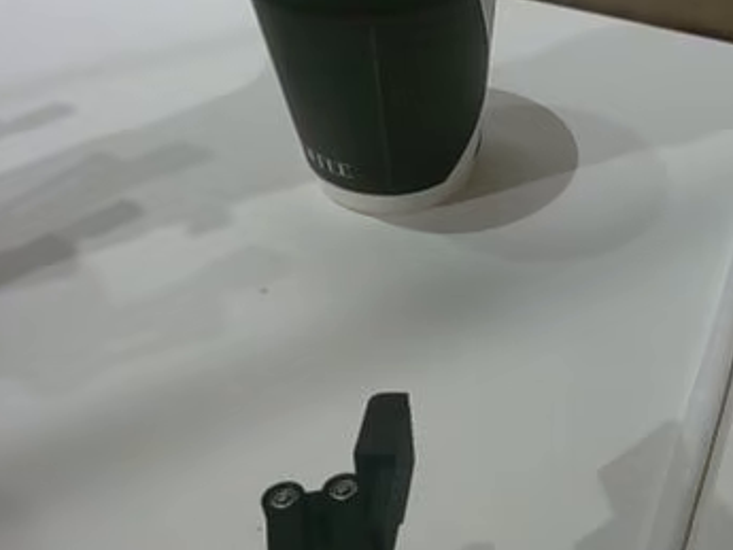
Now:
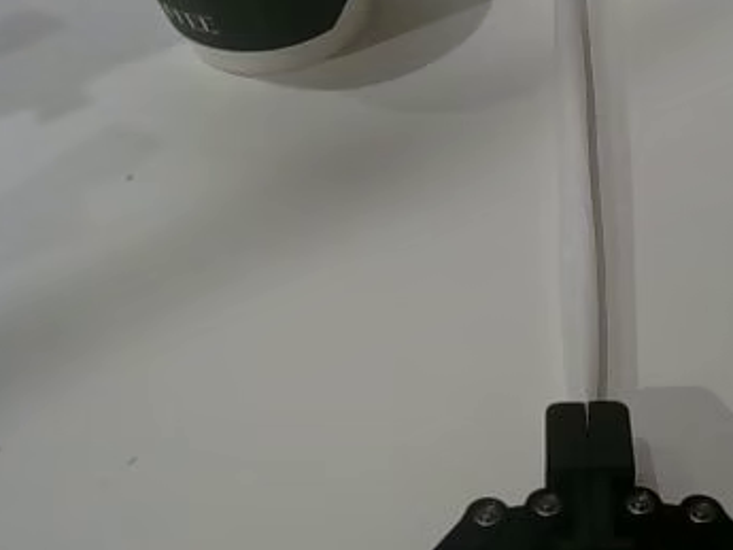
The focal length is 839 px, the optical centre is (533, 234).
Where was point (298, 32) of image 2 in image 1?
[416, 184]
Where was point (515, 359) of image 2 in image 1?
[582, 476]
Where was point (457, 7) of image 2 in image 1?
[544, 173]
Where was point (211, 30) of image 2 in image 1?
[346, 175]
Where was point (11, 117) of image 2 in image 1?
[166, 229]
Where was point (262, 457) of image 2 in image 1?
hidden
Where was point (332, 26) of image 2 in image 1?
[443, 181]
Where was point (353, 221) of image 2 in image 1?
[450, 345]
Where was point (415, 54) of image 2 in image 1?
[507, 209]
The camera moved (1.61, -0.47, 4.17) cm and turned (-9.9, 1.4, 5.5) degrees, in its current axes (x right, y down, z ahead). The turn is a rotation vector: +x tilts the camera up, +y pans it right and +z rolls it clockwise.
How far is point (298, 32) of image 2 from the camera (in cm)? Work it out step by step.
Match in image 1: (416, 184)
Lens distortion: small
Corrected for the turn = (416, 184) rotated by (9.9, -1.4, -5.5) degrees = (380, 48)
Shift in x = 380 - 298 = 82 px
Pixels from centre = 380 - 533 = -153 px
Depth = (focal length * move right - pixels from centre * move ahead) / shift = (839 * 1.61 - (-153) * 4.17) / 82 = (1350.79 - (-638.01)) / 82 = 1988.8 / 82 = 24.3 cm
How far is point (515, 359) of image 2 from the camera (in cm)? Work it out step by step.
Match in image 1: (582, 476)
Lens distortion: small
Corrected for the turn = (582, 476) rotated by (9.9, -1.4, -5.5) degrees = (576, 320)
Shift in x = 576 - 515 = 61 px
Pixels from centre = 576 - 533 = 43 px
Depth = (focal length * move right - pixels from centre * move ahead) / shift = (839 * 1.61 - 43 * 4.17) / 61 = (1350.79 - 179.31) / 61 = 1171.48 / 61 = 19.2 cm
